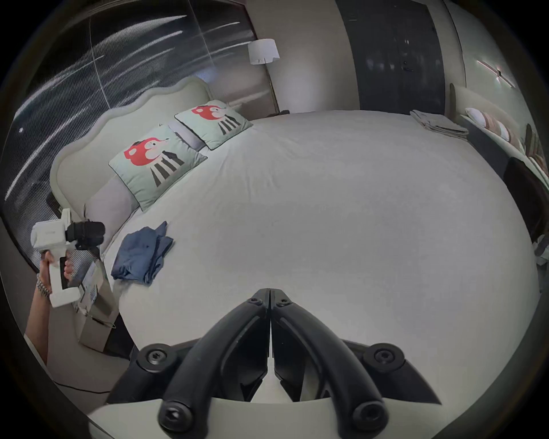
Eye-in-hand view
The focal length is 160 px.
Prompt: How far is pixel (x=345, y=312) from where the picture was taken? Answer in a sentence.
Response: In this image, the depth of pixel (x=345, y=312) is roughly 17.7 centimetres.

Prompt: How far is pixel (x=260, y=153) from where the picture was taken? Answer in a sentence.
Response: In this image, the depth of pixel (x=260, y=153) is roughly 60.2 centimetres.

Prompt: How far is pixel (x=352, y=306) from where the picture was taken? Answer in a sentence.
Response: In this image, the depth of pixel (x=352, y=306) is roughly 17.9 centimetres.

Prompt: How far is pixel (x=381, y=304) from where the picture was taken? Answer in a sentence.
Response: In this image, the depth of pixel (x=381, y=304) is roughly 16.6 centimetres.

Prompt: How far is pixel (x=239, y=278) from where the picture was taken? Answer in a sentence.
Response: In this image, the depth of pixel (x=239, y=278) is roughly 25.6 centimetres.

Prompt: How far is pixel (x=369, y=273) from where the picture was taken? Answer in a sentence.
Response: In this image, the depth of pixel (x=369, y=273) is roughly 20.1 centimetres.

